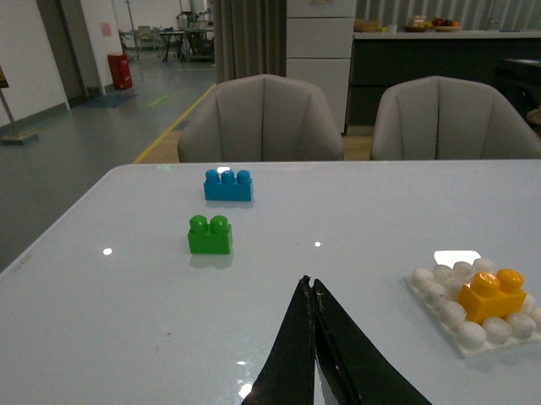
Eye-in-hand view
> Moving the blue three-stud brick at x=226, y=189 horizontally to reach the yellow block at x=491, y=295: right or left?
right
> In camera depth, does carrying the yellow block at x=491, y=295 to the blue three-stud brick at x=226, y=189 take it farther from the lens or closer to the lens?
farther
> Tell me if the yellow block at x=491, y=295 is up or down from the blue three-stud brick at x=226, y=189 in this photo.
down
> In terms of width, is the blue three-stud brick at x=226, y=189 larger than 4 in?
Nope.
